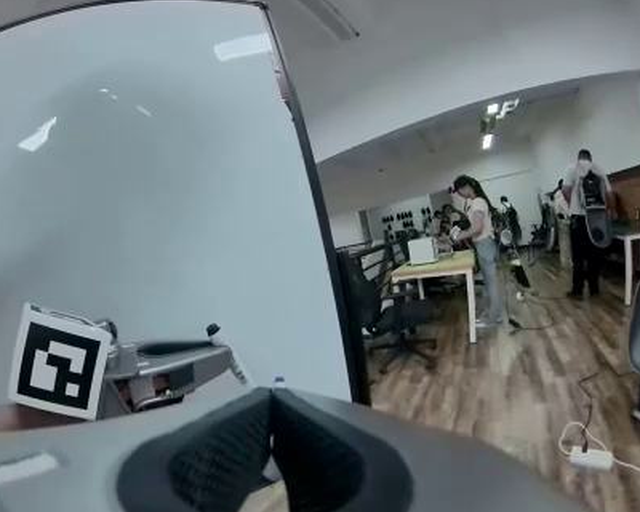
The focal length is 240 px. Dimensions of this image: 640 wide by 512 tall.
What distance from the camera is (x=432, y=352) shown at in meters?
2.130

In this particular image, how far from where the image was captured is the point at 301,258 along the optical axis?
0.382 meters

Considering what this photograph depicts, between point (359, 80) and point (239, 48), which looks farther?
point (359, 80)

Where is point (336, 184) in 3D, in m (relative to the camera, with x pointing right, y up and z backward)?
(0.318, 1.275, -4.295)

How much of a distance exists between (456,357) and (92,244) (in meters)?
2.481

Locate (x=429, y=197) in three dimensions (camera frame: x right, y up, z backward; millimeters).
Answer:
(1815, 956, -3881)

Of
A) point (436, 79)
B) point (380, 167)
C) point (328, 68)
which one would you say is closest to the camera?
point (436, 79)

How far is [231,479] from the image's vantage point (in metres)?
0.066

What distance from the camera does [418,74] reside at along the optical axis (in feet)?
6.678

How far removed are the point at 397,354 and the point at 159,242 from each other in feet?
7.849

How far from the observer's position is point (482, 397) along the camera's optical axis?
1.413m

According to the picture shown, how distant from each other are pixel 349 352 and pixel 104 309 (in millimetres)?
392

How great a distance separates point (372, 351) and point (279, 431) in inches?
100.29

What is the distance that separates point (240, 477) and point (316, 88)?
10.566ft

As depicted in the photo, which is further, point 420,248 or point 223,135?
point 420,248

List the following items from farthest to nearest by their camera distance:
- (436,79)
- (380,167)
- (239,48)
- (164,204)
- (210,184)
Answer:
1. (380,167)
2. (436,79)
3. (239,48)
4. (210,184)
5. (164,204)

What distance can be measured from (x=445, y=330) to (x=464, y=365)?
70.7cm

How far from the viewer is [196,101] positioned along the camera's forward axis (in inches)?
11.91

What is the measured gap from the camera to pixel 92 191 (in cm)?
22.0

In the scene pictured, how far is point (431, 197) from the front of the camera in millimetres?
3870

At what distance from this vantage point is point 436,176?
3893 millimetres

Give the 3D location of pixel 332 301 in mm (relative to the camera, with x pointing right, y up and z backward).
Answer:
(21, -77, -408)

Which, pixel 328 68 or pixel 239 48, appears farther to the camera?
pixel 328 68
